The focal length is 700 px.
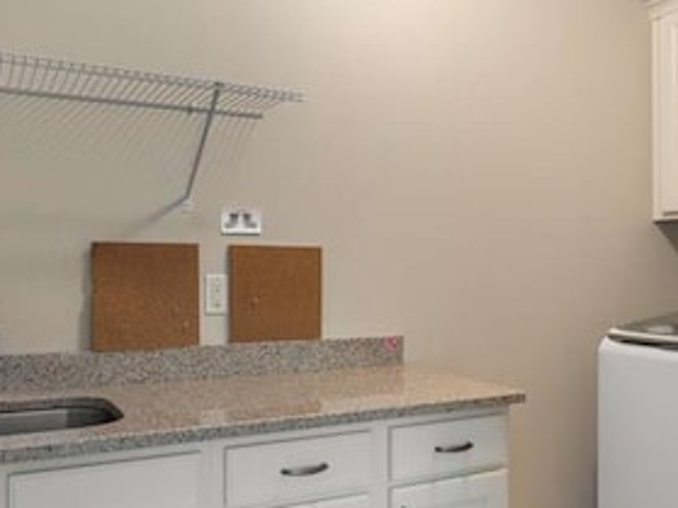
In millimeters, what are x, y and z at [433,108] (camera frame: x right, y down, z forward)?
(334, -509, 2477)

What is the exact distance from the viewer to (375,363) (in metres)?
2.29

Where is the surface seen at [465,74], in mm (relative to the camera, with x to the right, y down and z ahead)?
(457, -645, 2542)

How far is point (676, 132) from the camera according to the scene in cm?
281

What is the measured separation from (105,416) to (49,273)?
0.43 meters

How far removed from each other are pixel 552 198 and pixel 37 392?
1.92 m

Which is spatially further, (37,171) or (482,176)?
(482,176)

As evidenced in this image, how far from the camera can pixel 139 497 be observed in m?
1.42

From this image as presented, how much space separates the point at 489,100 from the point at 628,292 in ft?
3.30

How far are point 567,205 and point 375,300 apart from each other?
36.7 inches

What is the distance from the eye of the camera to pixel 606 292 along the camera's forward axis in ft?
9.24

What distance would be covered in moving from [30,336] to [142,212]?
17.5 inches

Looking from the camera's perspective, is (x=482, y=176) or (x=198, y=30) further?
(x=482, y=176)

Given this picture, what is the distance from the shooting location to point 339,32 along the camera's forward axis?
231 cm

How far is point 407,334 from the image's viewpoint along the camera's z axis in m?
2.40

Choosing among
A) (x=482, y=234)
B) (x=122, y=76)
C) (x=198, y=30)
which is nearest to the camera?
(x=122, y=76)

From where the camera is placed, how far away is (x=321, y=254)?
2253 mm

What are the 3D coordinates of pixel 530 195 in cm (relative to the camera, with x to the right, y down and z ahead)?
(73, -22, 266)

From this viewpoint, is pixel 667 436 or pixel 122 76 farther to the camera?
pixel 667 436

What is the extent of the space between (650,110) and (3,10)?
2427 millimetres

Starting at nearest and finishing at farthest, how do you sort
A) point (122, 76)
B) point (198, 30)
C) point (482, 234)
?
point (122, 76), point (198, 30), point (482, 234)

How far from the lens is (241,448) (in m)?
1.52

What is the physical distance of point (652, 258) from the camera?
2.93 meters
